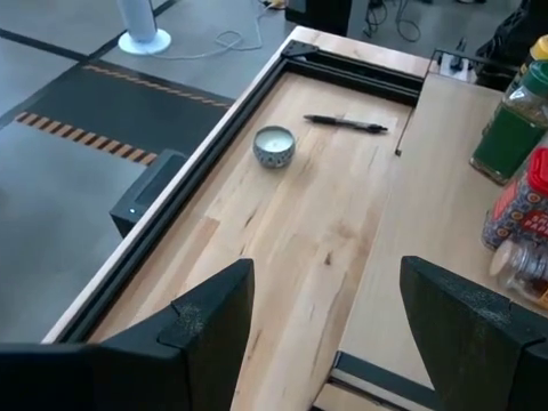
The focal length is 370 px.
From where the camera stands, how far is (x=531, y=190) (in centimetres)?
24.9

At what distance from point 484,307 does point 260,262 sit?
399mm

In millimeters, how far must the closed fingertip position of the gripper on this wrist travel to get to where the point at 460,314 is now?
42

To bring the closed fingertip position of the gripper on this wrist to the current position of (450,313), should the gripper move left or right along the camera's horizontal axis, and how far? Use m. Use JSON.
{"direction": "right", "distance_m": 0.021}

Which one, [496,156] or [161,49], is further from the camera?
[161,49]

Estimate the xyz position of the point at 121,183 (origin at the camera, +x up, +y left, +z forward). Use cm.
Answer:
(9.3, 63.5, 158.2)

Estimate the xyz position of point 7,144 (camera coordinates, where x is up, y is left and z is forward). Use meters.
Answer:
(0.274, 1.195, 1.719)

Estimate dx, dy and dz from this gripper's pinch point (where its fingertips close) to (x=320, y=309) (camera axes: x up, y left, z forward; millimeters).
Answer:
(-100, -37, 313)

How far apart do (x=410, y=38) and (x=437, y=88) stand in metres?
2.257

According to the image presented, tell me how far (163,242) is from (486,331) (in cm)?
44.7

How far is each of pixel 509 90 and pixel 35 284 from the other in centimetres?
146.0

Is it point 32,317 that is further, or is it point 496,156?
point 32,317

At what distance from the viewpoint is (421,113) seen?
41.7cm

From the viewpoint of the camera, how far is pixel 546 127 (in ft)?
0.976

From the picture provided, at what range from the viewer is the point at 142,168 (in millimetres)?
1635

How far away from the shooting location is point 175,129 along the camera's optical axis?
1.803m

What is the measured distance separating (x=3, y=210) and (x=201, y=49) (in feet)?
4.589

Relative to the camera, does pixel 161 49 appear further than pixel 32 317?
Yes

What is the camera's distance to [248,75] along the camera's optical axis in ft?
6.953

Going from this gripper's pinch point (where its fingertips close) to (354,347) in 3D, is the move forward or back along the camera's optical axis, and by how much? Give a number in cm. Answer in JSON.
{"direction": "forward", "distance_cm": 14.2}

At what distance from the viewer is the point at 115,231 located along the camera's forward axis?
1433 millimetres

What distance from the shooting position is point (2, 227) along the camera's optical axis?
4.707 ft

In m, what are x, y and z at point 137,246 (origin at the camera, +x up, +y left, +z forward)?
(-0.049, 0.164, 0.454)

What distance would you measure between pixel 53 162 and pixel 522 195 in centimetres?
180.8

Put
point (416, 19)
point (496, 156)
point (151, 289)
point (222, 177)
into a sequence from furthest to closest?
point (416, 19) → point (222, 177) → point (151, 289) → point (496, 156)

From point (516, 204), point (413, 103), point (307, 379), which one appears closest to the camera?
point (516, 204)

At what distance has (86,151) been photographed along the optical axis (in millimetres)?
1697
